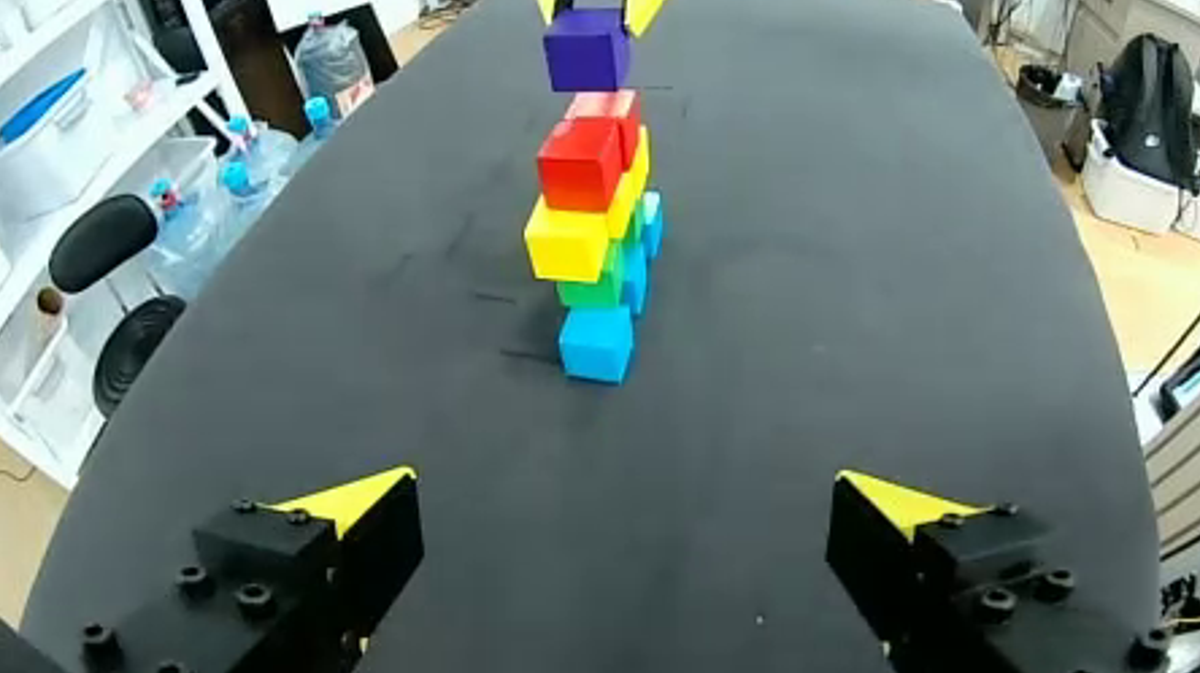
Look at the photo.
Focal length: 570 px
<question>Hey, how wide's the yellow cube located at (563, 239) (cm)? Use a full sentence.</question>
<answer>From the image, the width of the yellow cube located at (563, 239) is estimated at 4 cm.</answer>
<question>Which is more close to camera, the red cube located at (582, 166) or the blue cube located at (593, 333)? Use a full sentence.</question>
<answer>Of the blue cube located at (593, 333) and the red cube located at (582, 166), the one nearer the lens is the red cube.</answer>
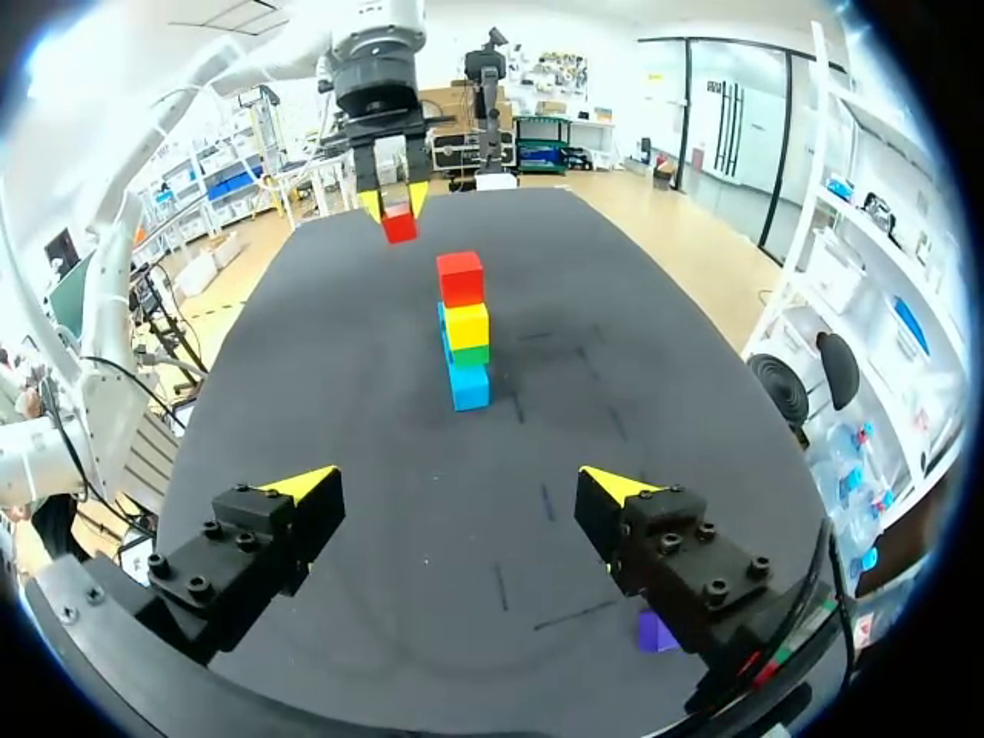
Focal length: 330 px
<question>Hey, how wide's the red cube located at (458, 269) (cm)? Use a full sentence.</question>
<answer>From the image, the width of the red cube located at (458, 269) is estimated at 3 cm.</answer>
